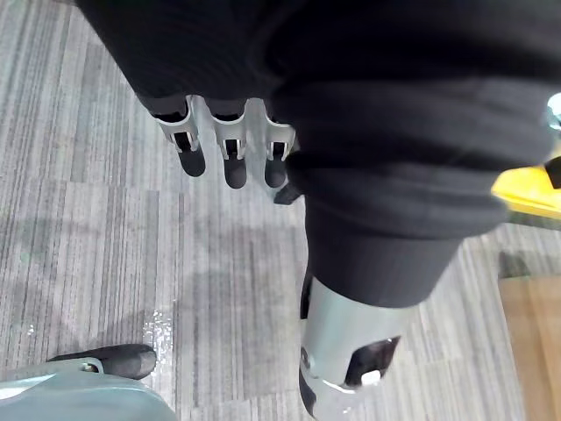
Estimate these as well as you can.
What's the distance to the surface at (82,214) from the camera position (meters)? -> That's 0.557 meters.
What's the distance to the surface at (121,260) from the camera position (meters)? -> That's 0.558 meters.
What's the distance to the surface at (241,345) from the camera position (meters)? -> That's 0.589 meters.
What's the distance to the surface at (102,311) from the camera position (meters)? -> That's 0.529 meters.
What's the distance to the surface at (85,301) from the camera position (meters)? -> That's 0.525 meters.
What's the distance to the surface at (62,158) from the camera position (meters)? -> That's 0.573 meters.
